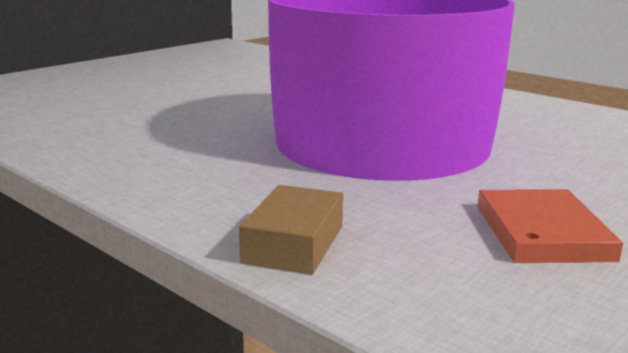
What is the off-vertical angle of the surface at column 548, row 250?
0°.

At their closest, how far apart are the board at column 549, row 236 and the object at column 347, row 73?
5.6 cm.

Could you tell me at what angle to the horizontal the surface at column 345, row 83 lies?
89°.

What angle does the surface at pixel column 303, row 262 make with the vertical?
0°.

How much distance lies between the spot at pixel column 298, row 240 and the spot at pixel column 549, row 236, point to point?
15.2 cm.

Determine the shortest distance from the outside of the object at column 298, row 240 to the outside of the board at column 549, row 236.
9.8 cm.

